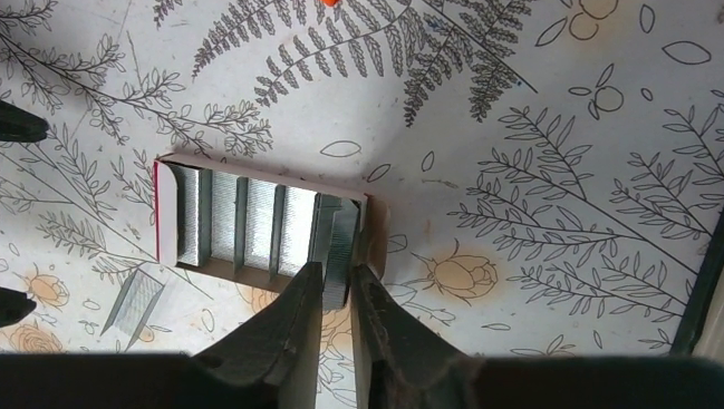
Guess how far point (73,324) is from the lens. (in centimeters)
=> 20.3 centimeters
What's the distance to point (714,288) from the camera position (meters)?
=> 0.135 meters
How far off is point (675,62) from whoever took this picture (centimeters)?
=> 12.0 centimeters
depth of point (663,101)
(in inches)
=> 4.9 inches
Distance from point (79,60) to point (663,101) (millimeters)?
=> 171 millimeters
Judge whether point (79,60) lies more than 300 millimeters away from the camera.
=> no
